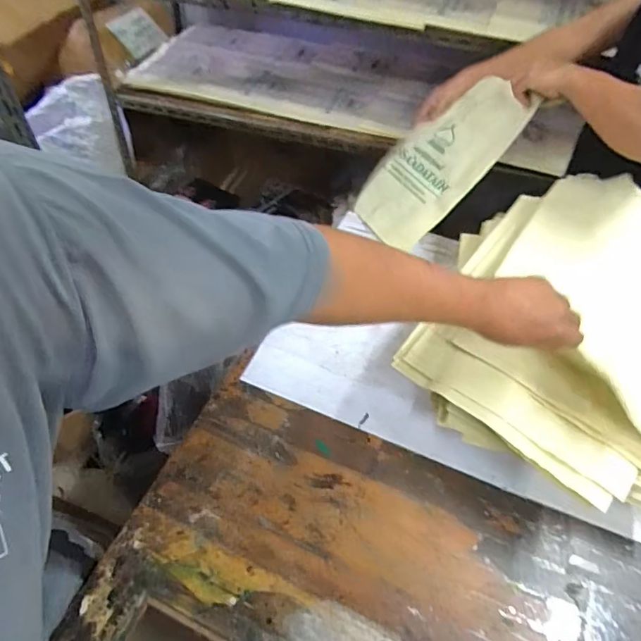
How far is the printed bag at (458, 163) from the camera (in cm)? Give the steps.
Edge pixels: (510, 83), (370, 231)
True size ≈ 41.3 cm
Size in the image = √((510 - 370)² + (231 - 83)²) = 204 px
Focal length ≈ 470 px
Distance = focal length · true size / size in the image = 470 · 41.3 / 204 = 95.2 cm
